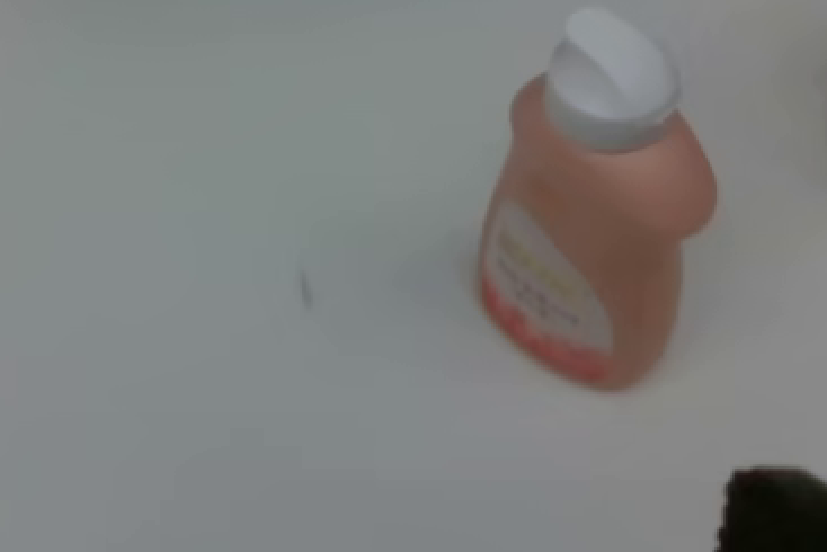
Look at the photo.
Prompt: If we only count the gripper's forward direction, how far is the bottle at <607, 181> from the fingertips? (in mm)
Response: 177 mm.

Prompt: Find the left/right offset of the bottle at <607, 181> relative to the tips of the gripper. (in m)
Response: Right: 0.08 m.

